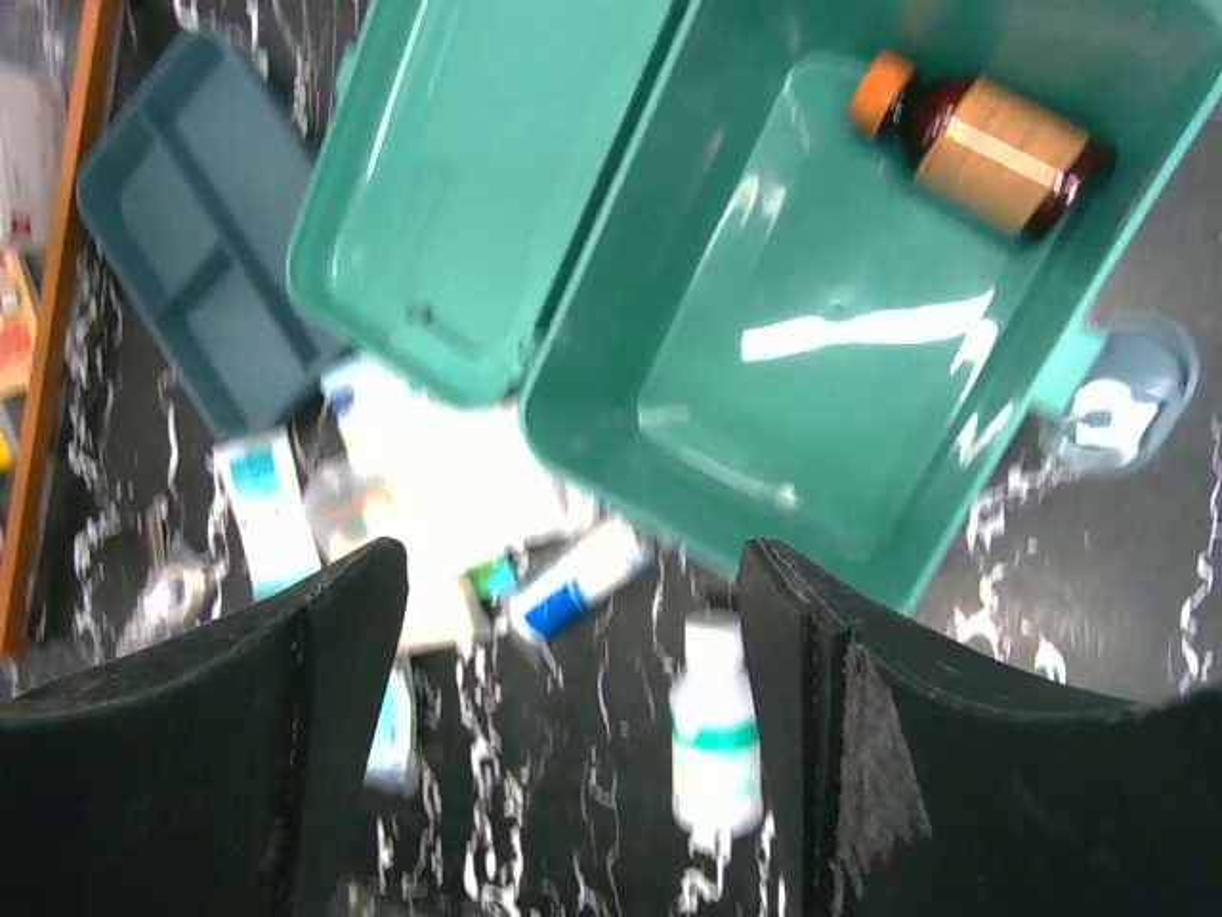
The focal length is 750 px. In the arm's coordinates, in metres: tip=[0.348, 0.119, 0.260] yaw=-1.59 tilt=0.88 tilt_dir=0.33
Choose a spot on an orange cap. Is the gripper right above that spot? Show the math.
Orange cap: at (881, 92)
Going straight down, the gripper lands at: (767, 467)
Gap right in the image ≈ 0.051 m
Gap up in the image ≈ 0.162 m
Image right, in the arm's axes = (cos(yaw), sin(yaw)) = (cos(-1.59), sin(-1.59)) = (-0.019, -1.000)
Image up, in the arm's axes = (-sin(yaw), cos(yaw)) = (1.000, -0.019)
Move = gap right · image right + gap up · image up = 0.051 · (-0.019, -1.000) + 0.162 · (1.000, -0.019) = (0.161, -0.054) m
Goal = tip + move = (0.348, 0.119) + (0.161, -0.054) = (0.509, 0.065) m
Length of the move = √(0.161² + (-0.054)²) = 0.170 m
Lined up (within 0.02 m)? 0.170 ≥ 0.02, so no
